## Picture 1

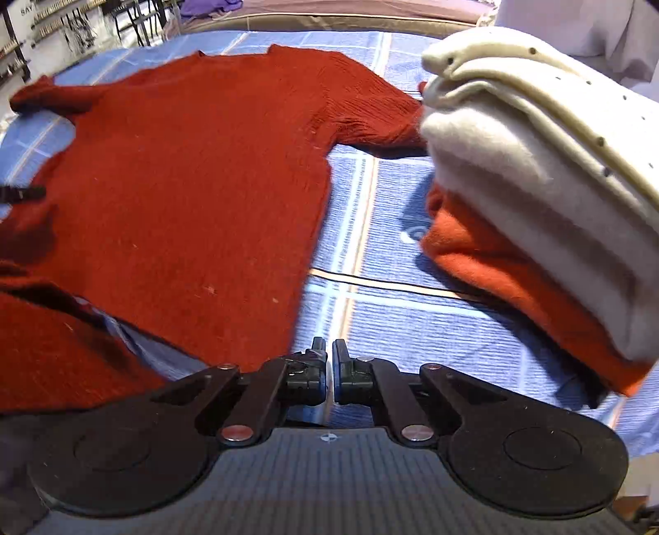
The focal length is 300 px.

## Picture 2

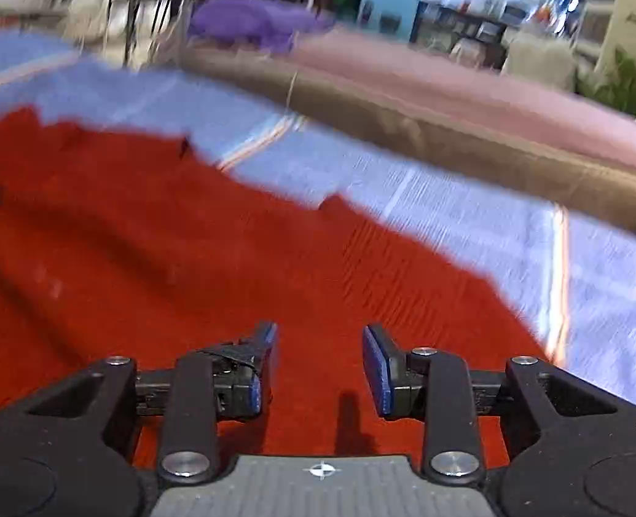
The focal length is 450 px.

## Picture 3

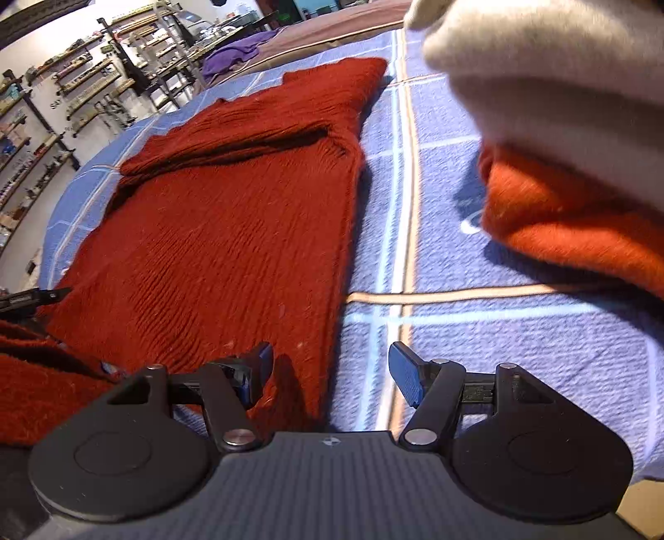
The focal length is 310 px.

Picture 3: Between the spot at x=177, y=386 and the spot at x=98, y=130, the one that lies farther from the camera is the spot at x=98, y=130.
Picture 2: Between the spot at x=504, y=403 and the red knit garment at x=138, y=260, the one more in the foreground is the spot at x=504, y=403.
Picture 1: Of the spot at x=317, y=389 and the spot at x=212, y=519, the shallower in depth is the spot at x=212, y=519.
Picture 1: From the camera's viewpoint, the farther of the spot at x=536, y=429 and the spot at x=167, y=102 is the spot at x=167, y=102.
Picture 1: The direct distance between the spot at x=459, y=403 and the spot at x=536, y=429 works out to 0.8 inches.
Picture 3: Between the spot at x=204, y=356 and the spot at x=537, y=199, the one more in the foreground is the spot at x=537, y=199.
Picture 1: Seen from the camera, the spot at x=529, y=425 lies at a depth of 2.0 inches.
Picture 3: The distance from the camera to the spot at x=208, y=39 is 94.5 inches.
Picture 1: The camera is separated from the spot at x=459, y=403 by 2.6 inches.
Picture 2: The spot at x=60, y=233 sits 10.2 inches from the camera.
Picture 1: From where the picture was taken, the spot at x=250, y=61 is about 14.5 inches away.
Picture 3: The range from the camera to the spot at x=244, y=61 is 35.8 inches.
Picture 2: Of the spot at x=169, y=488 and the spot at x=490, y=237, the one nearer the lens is the spot at x=169, y=488.
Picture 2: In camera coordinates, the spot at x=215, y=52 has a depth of 35.3 inches.
